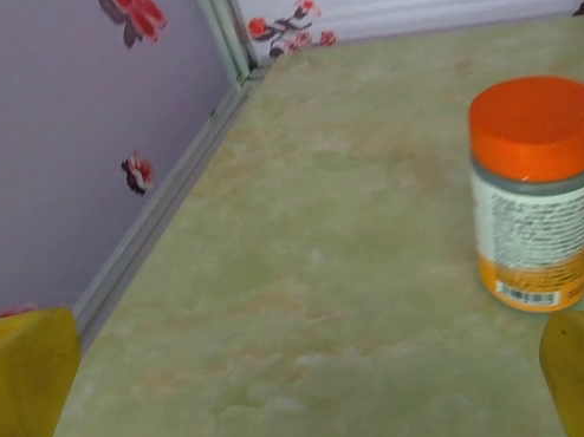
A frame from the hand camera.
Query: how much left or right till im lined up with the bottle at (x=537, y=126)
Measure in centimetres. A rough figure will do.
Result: 9 cm to the right to line up with the bottle at (x=537, y=126).
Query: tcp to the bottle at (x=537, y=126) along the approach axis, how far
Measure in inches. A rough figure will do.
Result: Roughly 4 in ahead of the tips.
